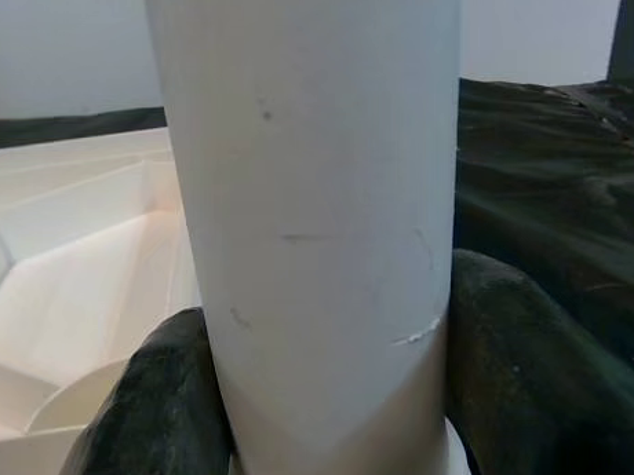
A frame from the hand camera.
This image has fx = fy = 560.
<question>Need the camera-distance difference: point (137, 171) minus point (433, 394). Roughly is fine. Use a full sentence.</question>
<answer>Point (137, 171) is farther from the camera than point (433, 394) by 11 inches.</answer>
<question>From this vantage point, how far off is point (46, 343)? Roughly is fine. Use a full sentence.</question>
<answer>The camera's distance to point (46, 343) comes out to 9 inches.</answer>
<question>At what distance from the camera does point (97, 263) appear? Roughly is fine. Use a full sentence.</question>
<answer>From where the picture was taken, point (97, 263) is about 12 inches away.</answer>
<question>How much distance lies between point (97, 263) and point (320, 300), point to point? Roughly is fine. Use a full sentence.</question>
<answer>The segment joining point (97, 263) and point (320, 300) has a length of 10 inches.</answer>
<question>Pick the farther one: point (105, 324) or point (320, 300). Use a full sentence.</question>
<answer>Of point (105, 324) and point (320, 300), the one farther from the camera is point (105, 324).</answer>
